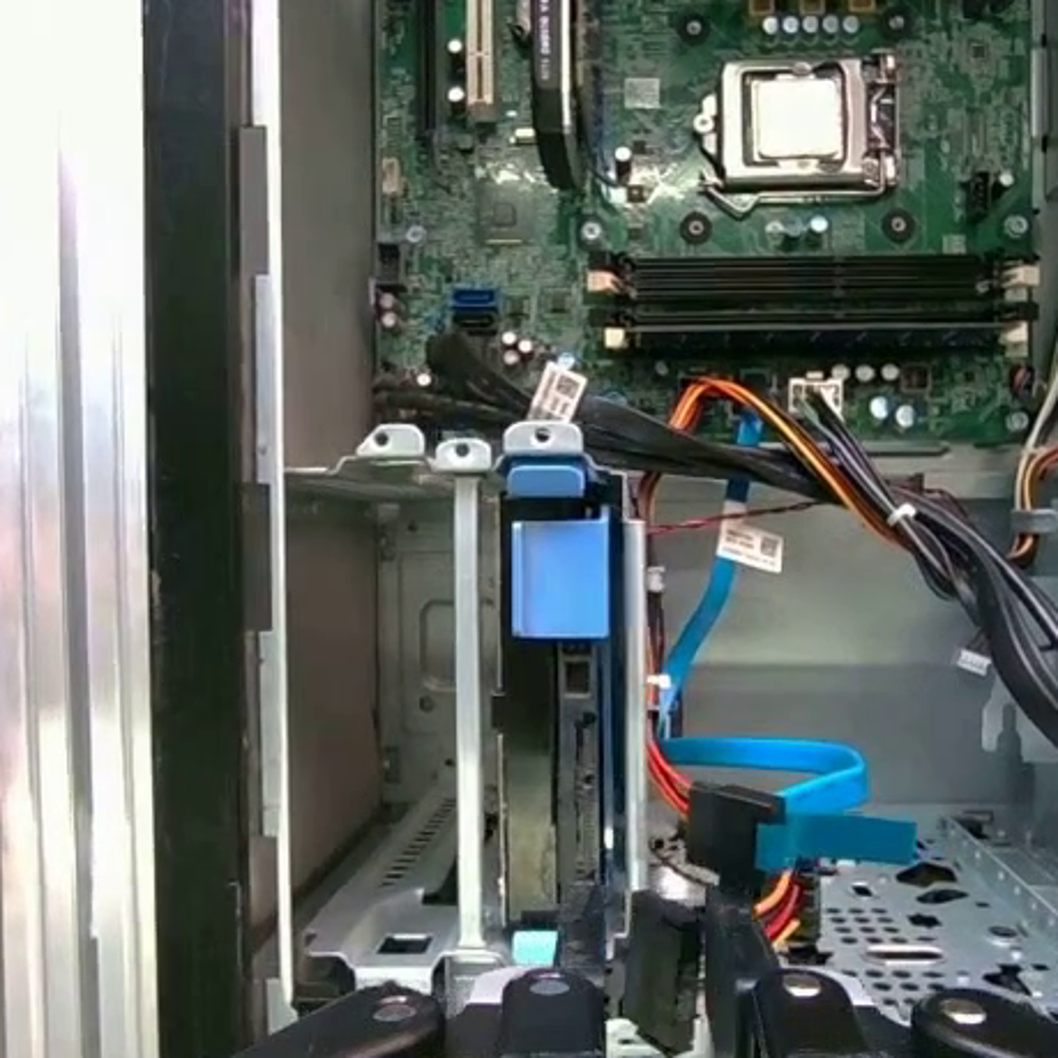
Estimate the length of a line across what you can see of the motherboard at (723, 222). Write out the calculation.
Real span ≈ 24.3 cm
Opposite edges: (379, 222), (1033, 222)
Span in the image = 1033 − 379 = 654 px
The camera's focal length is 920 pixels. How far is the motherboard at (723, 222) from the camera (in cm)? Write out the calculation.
Depth = focal length × real span / span in the image = 920 × 24.3 / 654 = 34.2 cm
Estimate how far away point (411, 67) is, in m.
0.342
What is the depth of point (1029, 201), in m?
0.335
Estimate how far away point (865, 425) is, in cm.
34.0
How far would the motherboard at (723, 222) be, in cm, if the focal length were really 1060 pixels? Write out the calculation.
Depth = focal length × real span / span in the image = 1060 × 24.3 / 654 = 39.4 cm
